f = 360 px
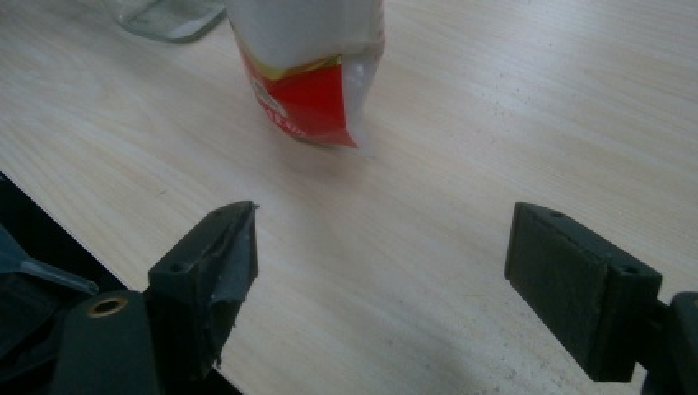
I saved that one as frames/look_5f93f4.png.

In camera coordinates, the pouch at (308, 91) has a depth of 13.6cm.
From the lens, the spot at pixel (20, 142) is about 19.8cm away.
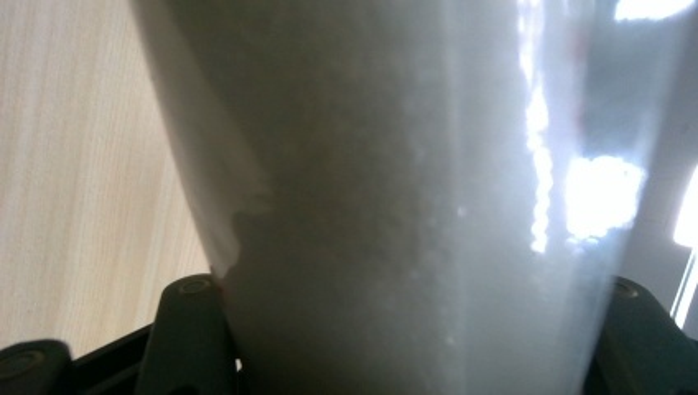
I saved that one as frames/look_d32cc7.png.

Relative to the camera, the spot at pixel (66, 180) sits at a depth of 17.0cm.
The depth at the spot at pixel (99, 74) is 17.2cm.
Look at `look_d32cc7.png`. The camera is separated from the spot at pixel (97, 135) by 18.0cm.
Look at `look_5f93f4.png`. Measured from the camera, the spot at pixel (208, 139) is 19.4cm away.
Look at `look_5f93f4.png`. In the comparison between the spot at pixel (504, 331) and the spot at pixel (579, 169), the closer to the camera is the spot at pixel (504, 331).
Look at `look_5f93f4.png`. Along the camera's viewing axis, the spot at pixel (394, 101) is 20.7cm out.
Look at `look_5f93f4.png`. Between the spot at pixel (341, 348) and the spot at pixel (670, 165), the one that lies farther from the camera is the spot at pixel (670, 165).
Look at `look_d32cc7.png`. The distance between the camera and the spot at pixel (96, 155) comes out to 18.1cm.
